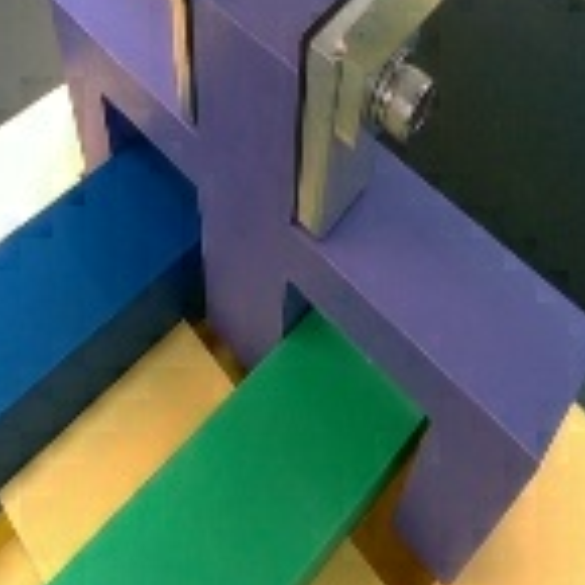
### What's the range from the camera to the spot at (90,223)? Measure in meters. Return JSON.
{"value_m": 0.186}

### How far off is the spot at (482,518) from whoever took this picture? Measure in meters. Return JSON.
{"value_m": 0.149}

### How far is the spot at (18,348) from where the picture was taken? Measure in meters. Return JSON.
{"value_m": 0.166}

### Looking at this photo, what's the depth of the spot at (62,30)? Measure in meters. Return JSON.
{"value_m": 0.180}

### how far away is the spot at (522,433) from the camera in this shot
Measure in meters. Return JSON.
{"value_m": 0.127}

### Is the spot at (570,143) more remote from the camera than the spot at (199,433)? Return JSON.
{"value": true}

### Let me check the distance from the spot at (522,433) to the spot at (18,348). Measure in meters. Return JSON.
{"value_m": 0.126}

